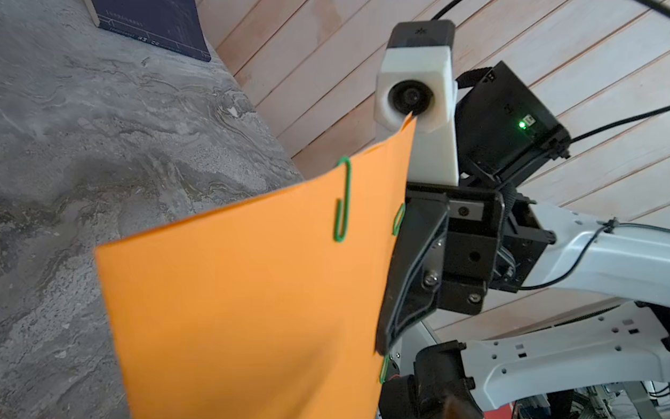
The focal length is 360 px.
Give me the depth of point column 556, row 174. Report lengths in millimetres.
633 millimeters.

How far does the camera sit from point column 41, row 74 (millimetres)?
313 millimeters.

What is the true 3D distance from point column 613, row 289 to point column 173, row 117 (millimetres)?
486 millimeters.

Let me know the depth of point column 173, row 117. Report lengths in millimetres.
433 millimeters.

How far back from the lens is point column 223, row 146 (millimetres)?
491 millimeters.

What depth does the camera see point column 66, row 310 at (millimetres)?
248 millimeters.

